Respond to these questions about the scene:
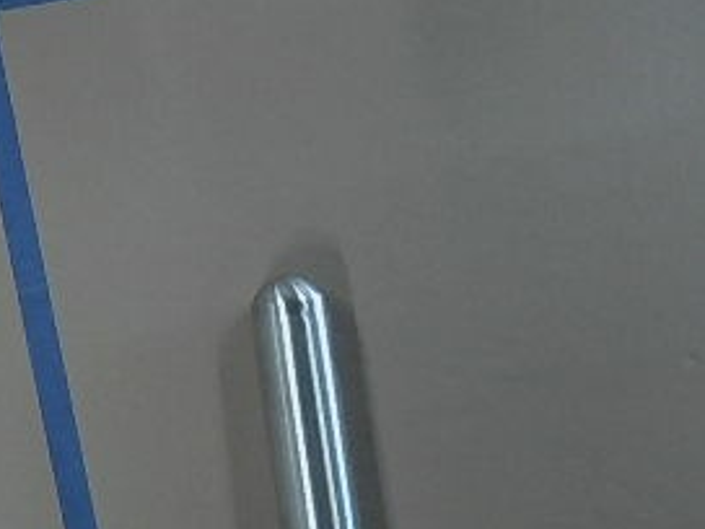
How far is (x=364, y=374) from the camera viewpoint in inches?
15.33

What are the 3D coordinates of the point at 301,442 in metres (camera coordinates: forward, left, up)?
(0.375, 0.016, -0.055)

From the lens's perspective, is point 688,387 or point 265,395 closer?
point 265,395

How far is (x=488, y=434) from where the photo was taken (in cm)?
39.8

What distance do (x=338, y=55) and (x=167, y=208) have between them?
75 mm

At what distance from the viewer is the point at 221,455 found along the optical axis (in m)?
0.377

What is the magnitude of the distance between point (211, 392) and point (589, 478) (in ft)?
0.415

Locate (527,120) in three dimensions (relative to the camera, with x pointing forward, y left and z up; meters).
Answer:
(0.406, -0.057, 0.047)

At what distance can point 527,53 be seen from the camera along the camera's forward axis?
1.338 feet

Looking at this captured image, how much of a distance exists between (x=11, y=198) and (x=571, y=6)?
19.5 centimetres

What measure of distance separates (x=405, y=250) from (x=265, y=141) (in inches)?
2.25

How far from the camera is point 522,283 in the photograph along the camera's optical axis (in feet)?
1.322

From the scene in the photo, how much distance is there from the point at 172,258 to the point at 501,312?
10.8 centimetres

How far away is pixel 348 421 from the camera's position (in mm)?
387

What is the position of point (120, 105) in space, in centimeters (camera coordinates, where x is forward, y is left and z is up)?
(37.6, 7.3, 5.1)

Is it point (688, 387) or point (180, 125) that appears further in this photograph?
point (688, 387)

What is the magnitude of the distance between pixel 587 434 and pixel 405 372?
0.208 feet

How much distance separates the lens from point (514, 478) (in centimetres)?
39.9

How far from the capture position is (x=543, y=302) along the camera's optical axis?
1.326 ft

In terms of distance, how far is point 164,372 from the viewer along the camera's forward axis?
374 millimetres
